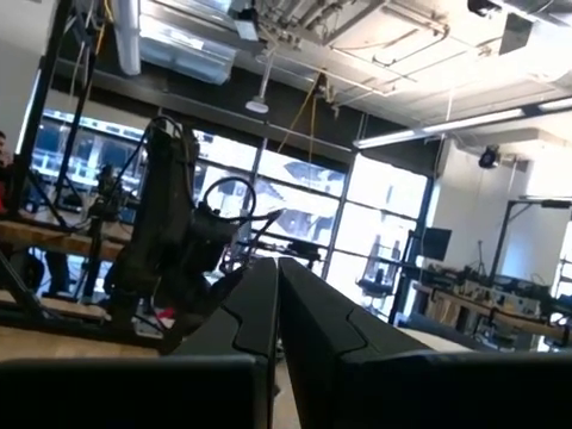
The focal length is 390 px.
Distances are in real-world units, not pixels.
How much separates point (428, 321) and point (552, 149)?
3058mm

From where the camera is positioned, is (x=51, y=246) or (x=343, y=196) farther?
(x=343, y=196)

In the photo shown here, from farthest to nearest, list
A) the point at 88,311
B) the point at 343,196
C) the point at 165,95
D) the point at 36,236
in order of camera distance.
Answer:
the point at 343,196 > the point at 165,95 > the point at 36,236 > the point at 88,311

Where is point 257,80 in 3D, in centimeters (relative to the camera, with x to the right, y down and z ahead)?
(-36.2, -168.3, 483.0)

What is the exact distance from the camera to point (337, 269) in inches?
202.66

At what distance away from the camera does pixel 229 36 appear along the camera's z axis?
3916 millimetres

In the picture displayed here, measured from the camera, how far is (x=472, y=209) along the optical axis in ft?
17.357

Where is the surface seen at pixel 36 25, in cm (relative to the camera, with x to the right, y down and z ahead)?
(-227.7, -172.7, 327.5)

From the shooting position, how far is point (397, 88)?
4522 millimetres

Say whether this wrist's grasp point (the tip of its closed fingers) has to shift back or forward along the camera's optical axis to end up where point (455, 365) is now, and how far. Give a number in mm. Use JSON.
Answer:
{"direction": "back", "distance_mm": 73}

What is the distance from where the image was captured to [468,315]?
366.4 cm

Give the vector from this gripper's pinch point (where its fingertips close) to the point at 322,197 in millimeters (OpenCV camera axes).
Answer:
(455, -246, 5010)

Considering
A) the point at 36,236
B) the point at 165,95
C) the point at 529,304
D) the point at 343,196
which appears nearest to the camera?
the point at 36,236

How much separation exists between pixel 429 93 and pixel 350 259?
7.202 ft

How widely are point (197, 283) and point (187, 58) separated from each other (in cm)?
436.4

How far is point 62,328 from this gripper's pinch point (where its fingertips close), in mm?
680

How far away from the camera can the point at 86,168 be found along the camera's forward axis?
4140mm

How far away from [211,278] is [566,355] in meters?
0.450

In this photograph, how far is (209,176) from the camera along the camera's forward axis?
4.695m

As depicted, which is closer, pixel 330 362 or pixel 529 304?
pixel 330 362

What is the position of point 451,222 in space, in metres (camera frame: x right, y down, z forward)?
(2.109, 0.096, 5.226)

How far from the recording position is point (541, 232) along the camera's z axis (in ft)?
13.098

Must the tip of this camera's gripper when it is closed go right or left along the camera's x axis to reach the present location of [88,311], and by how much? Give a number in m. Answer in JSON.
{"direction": "left", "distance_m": 0.392}

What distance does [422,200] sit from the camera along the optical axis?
5454mm

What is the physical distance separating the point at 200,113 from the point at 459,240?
3.612 m

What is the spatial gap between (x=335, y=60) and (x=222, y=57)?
4.098 feet

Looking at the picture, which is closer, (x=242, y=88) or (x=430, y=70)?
(x=430, y=70)
